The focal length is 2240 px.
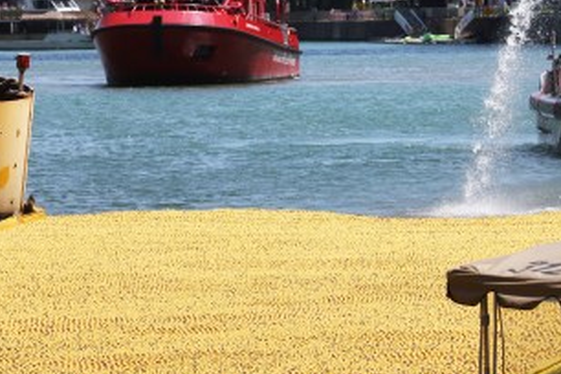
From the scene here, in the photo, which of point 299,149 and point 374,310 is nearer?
point 374,310

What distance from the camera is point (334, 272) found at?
71.0 feet

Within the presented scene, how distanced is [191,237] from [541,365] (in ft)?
29.3

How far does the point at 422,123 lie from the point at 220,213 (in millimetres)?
33425

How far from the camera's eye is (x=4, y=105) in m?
26.3

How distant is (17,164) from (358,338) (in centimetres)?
1049

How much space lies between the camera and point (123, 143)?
5321 cm

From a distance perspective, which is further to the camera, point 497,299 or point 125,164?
point 125,164

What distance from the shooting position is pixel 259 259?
22.7 metres

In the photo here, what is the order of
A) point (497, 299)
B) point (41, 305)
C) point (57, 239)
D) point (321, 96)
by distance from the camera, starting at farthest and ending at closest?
1. point (321, 96)
2. point (57, 239)
3. point (41, 305)
4. point (497, 299)

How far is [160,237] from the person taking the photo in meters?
25.0

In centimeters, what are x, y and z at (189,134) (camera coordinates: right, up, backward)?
(-230, 132, -5685)

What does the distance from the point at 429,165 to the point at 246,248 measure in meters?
21.2

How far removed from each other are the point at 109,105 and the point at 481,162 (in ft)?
98.2

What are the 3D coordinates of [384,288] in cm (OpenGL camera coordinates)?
(94, -92, -2034)

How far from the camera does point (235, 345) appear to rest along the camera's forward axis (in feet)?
56.7

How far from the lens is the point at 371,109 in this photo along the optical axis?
232ft

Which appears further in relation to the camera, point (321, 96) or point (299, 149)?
point (321, 96)

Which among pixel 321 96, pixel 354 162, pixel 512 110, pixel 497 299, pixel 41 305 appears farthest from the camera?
pixel 321 96

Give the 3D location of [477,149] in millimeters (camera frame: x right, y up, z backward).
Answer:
(4340, 827, -49439)

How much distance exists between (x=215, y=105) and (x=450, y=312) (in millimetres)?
54337

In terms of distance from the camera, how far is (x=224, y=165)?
46.1 meters

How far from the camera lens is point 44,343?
1751 centimetres
